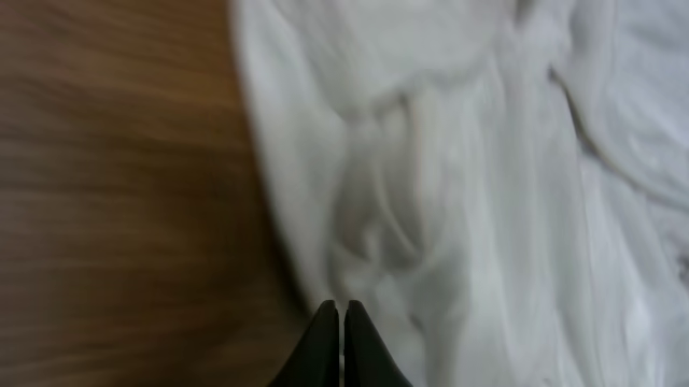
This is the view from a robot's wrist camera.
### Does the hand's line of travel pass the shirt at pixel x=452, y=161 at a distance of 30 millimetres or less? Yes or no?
no

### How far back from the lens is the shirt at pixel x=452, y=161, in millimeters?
153

